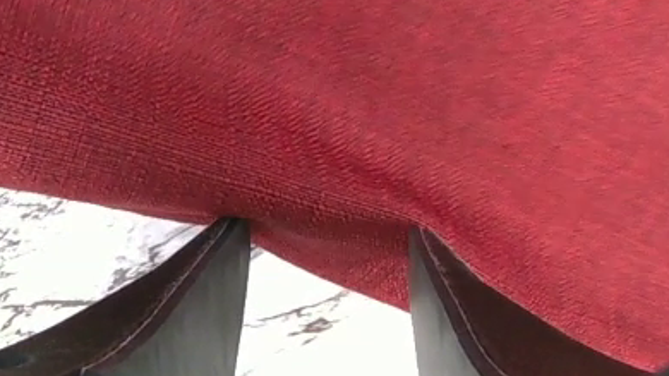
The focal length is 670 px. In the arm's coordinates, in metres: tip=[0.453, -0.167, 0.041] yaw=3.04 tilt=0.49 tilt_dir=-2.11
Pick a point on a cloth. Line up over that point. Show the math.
Cloth: at (542, 2)
Where the gripper would land: (311, 212)
Error right in the picture: about 0.056 m
Error up in the picture: about 0.047 m
Picture right, in the arm's axes = (cos(yaw), sin(yaw)) = (cos(3.04), sin(3.04)) = (-0.995, 0.101)
Picture up, in the arm's axes = (-sin(yaw), cos(yaw)) = (-0.101, -0.995)
Move = error right * picture right + error up * picture up = 0.056 * (-0.995, 0.101) + 0.047 * (-0.101, -0.995) = (-0.060, -0.041) m
Goal = tip + move = (0.453, -0.167) + (-0.060, -0.041) = (0.393, -0.208) m
Distance to move = sqrt((-0.060)^2 + (-0.041)^2) = 0.073 m
Lined up to begin with (within 0.02 m)? 0.073 >= 0.02, so no
